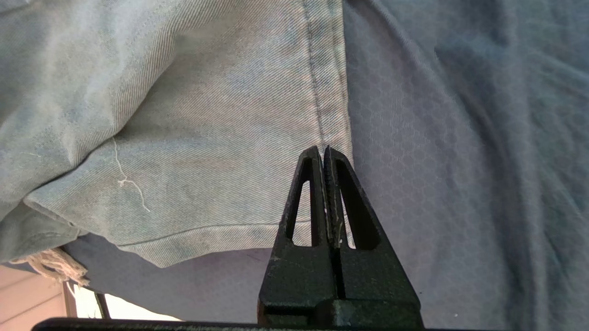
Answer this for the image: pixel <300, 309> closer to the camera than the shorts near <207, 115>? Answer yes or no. yes
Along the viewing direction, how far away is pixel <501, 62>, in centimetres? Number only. 16.0
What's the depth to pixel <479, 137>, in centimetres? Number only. 17.4
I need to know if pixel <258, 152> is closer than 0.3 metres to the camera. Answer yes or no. yes
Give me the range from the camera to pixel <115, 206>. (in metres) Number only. 0.213
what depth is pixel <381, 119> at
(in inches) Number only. 7.8
